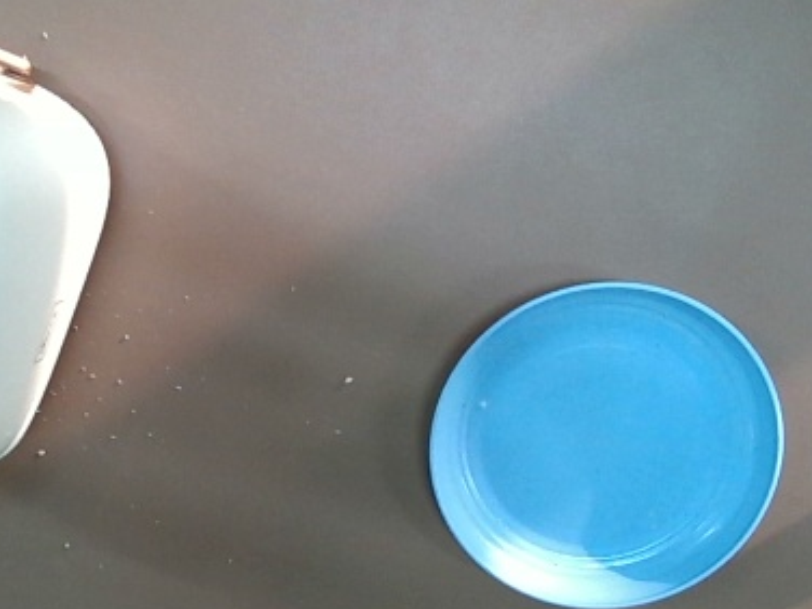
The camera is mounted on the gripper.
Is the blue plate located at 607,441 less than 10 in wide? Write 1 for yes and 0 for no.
1
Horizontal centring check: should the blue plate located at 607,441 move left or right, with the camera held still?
left
